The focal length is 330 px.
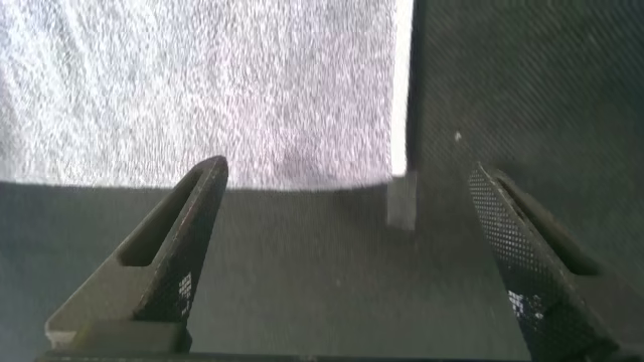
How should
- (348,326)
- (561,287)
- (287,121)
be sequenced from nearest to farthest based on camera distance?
(561,287) → (287,121) → (348,326)

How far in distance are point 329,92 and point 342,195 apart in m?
0.051

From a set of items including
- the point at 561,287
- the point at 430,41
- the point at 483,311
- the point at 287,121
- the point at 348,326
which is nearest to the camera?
the point at 561,287

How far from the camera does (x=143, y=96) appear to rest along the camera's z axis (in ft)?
0.523

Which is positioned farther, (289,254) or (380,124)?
(289,254)

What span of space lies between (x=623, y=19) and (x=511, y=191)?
7.8 centimetres

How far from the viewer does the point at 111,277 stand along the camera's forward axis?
73 mm

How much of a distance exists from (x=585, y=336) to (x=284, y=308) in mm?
160

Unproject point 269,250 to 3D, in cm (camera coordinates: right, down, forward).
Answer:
(-2.9, 3.8, 18.6)

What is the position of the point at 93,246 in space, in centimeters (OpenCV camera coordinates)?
(-15.0, 4.1, 21.5)

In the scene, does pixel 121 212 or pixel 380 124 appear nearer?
pixel 380 124

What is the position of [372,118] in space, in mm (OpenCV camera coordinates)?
(22, -28, 139)

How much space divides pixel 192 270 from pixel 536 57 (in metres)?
0.144

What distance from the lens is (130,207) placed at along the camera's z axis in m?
0.195

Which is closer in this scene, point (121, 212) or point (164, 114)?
point (164, 114)

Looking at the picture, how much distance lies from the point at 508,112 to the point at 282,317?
0.547 ft

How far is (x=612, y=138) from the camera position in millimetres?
129

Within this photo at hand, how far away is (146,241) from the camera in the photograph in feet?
0.277

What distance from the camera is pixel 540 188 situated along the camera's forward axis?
142 millimetres

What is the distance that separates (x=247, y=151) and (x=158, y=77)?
0.054 meters

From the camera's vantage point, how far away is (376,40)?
13.0 cm

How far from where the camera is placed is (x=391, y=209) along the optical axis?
6.32 inches

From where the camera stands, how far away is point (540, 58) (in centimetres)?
12.4
